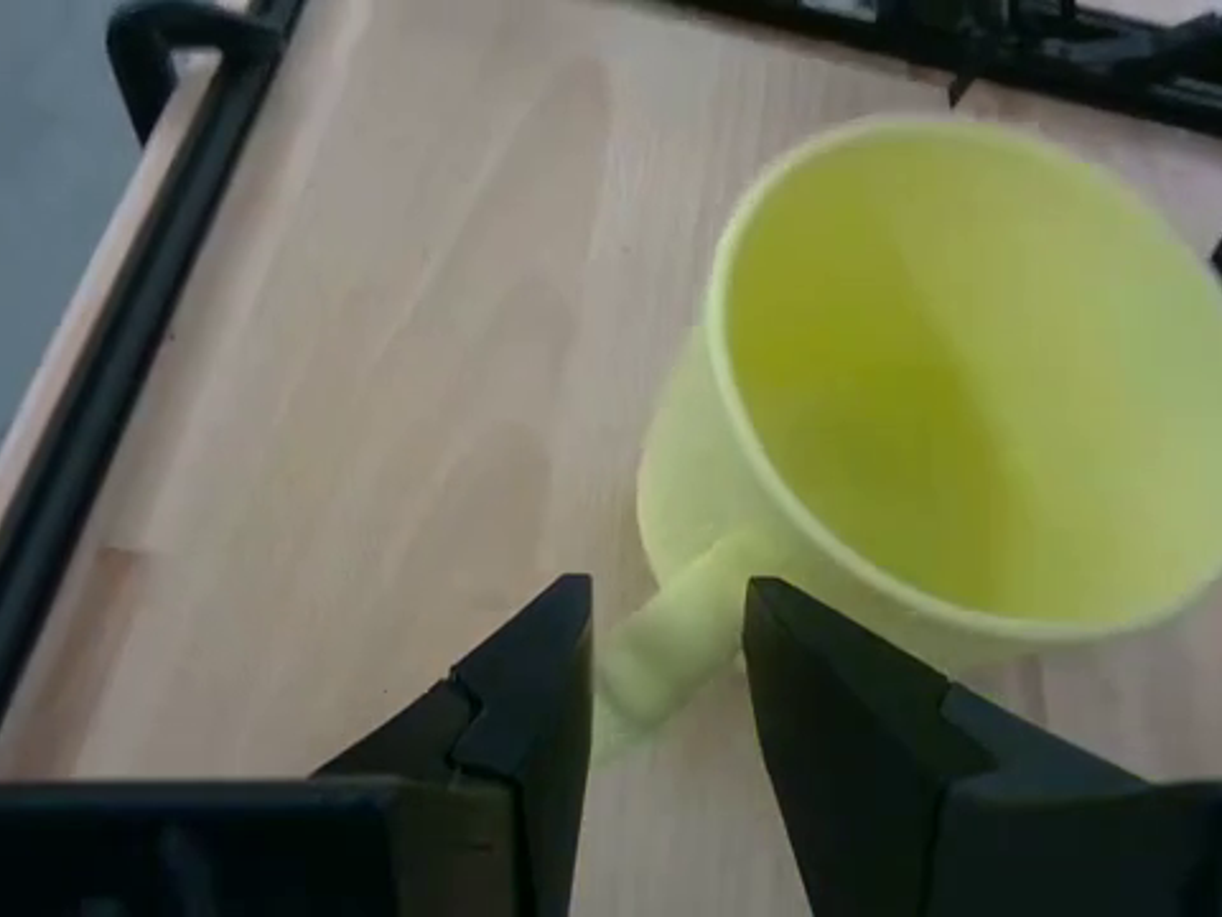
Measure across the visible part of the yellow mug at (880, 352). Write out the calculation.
Real size ~ 8.2 cm
Endpoints: (829, 134), (954, 664)
Size in pixels = sqrt((954 - 829)**2 + (664 - 134)**2) = 545 px
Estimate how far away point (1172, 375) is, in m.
0.131
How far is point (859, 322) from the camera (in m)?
0.161
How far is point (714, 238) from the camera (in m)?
0.240
